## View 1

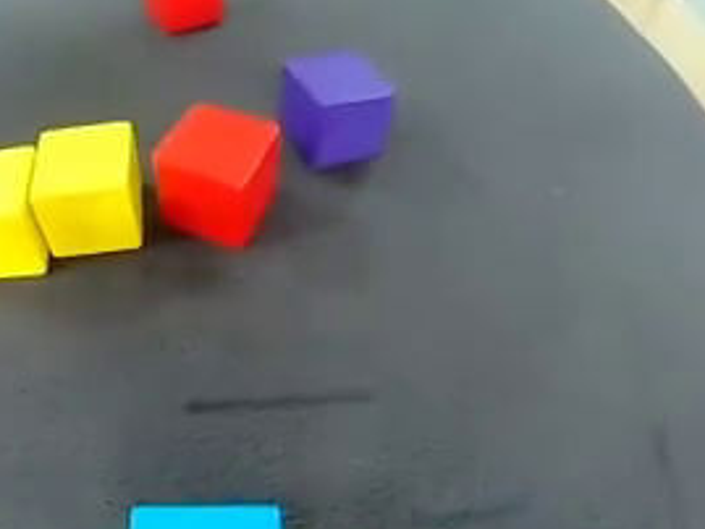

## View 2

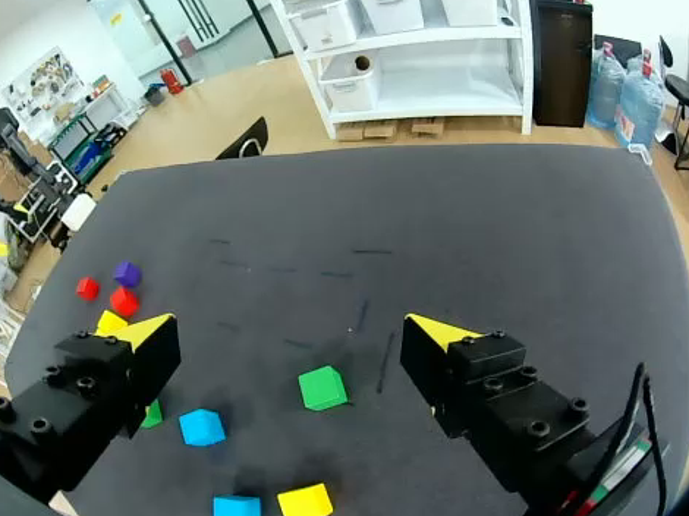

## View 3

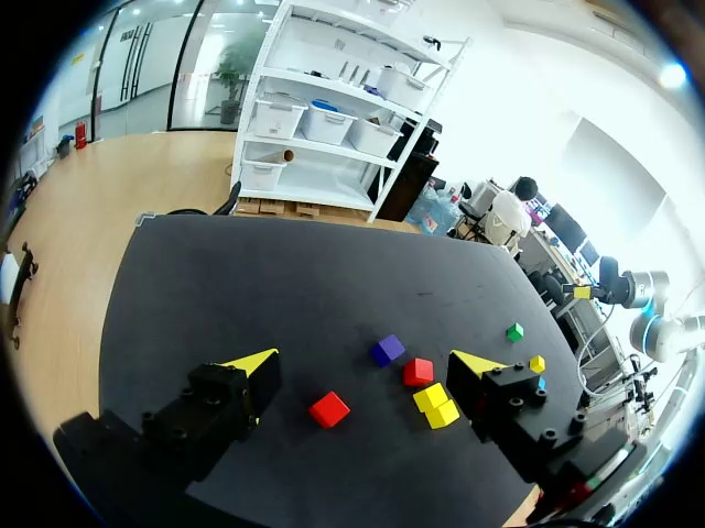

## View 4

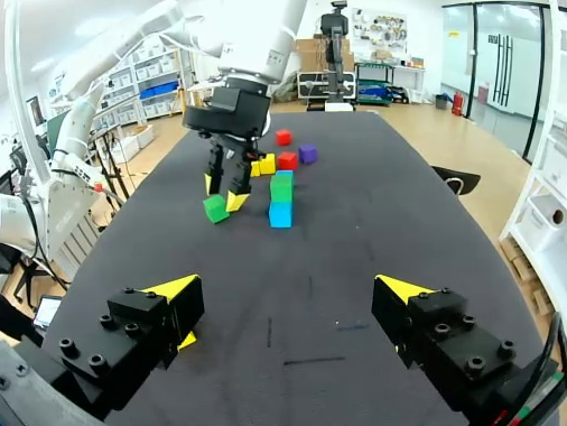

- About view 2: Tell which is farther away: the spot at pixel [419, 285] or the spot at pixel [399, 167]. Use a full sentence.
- As for the spot at pixel [419, 285] and the spot at pixel [399, 167], the farther away is the spot at pixel [399, 167].
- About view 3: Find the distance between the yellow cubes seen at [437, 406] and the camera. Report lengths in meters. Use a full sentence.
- The estimated depth of the yellow cubes seen at [437, 406] from the camera is 0.255 metres.
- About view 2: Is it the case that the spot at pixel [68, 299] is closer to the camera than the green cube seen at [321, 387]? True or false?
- False
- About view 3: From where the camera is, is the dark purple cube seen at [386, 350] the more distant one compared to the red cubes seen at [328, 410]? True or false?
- True
